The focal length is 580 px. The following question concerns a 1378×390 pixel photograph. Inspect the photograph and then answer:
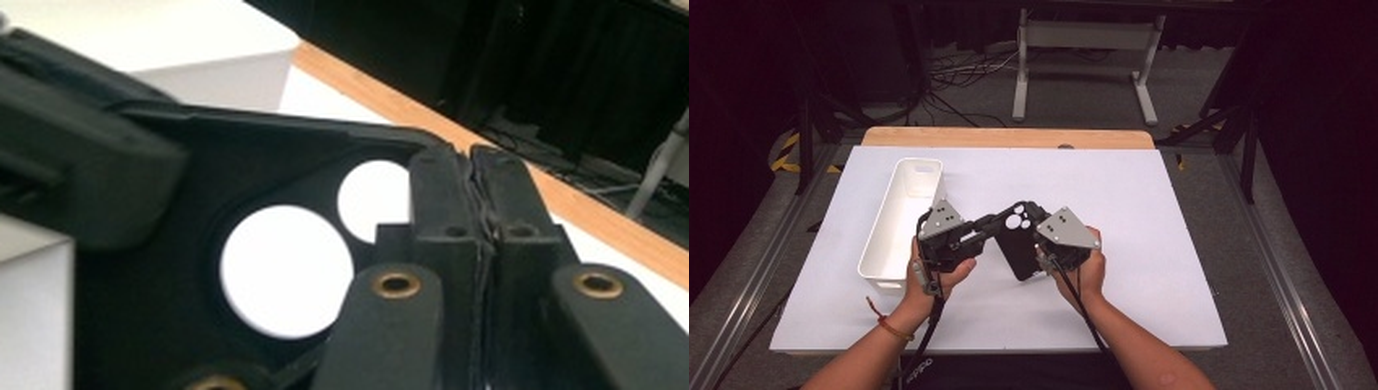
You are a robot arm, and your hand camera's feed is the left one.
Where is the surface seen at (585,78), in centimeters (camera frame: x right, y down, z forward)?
(84.8, -41.4, 191.9)

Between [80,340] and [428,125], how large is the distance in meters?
0.467

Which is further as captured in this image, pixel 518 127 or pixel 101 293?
pixel 518 127

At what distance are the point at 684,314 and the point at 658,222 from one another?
1612 mm

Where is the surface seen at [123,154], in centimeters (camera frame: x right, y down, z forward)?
(-3.8, -0.7, 10.5)

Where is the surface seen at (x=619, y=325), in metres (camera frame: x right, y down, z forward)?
(0.030, 0.014, 0.060)

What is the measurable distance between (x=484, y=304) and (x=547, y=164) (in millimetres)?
2032

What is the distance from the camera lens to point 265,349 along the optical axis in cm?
11.5

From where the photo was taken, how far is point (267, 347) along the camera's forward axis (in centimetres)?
11.5

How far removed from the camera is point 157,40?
0.377 m

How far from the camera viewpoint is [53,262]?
0.295 metres

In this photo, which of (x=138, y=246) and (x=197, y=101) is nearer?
(x=138, y=246)

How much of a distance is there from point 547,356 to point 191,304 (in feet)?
0.213

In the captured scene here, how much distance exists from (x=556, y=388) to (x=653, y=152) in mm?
2133

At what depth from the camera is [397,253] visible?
8.5 centimetres

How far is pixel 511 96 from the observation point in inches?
82.83

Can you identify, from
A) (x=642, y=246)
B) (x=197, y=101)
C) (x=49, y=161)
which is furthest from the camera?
(x=642, y=246)

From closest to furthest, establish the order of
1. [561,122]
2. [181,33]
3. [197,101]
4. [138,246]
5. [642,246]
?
[138,246] < [197,101] < [181,33] < [642,246] < [561,122]

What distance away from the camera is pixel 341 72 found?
0.610m

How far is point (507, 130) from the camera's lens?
212.8 centimetres

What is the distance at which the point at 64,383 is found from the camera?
24.6cm

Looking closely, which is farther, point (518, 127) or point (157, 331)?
point (518, 127)

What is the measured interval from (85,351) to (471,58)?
1.527m
